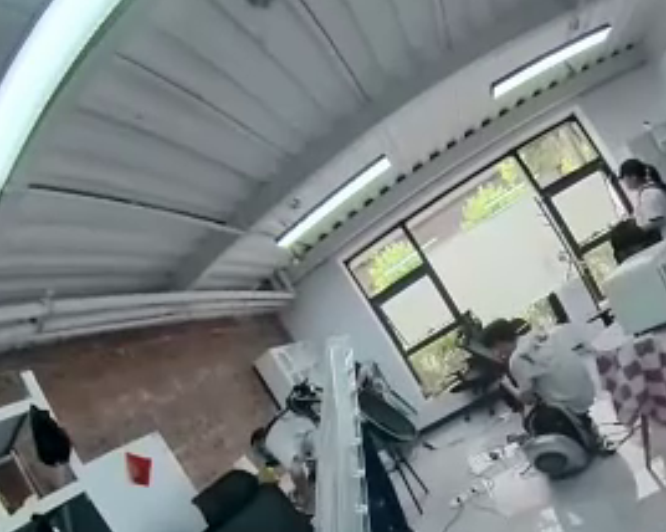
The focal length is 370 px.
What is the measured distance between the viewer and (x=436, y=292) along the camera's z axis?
4.602m

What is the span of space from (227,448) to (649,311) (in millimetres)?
3073

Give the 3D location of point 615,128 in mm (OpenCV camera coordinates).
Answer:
(3136, -1834, 3935)

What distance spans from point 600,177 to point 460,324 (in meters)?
2.542

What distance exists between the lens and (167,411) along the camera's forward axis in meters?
2.709

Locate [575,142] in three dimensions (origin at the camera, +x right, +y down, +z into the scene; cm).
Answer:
(288.6, -170.3, 438.5)

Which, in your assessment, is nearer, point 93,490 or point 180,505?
point 93,490

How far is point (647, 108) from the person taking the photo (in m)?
3.773

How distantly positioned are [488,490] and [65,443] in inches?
101.40

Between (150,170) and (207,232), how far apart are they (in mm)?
1051

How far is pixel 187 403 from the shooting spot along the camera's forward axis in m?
2.931

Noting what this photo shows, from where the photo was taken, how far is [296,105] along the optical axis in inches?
107.36

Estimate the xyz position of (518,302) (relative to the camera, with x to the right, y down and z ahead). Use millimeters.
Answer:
(2285, 341, 4459)

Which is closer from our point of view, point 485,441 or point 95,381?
point 95,381

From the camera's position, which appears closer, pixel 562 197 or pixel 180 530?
pixel 180 530

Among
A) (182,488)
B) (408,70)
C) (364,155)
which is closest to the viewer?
(182,488)

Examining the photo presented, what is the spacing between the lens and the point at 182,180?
2.677 metres

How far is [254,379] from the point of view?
3.900 metres

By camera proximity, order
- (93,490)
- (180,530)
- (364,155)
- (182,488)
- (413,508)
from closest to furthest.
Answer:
(93,490), (180,530), (182,488), (413,508), (364,155)

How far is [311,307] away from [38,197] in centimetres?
343.2

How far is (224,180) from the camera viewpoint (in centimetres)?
297.9

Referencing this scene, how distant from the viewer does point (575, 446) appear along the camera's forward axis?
1.788m

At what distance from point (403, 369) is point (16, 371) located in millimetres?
3905
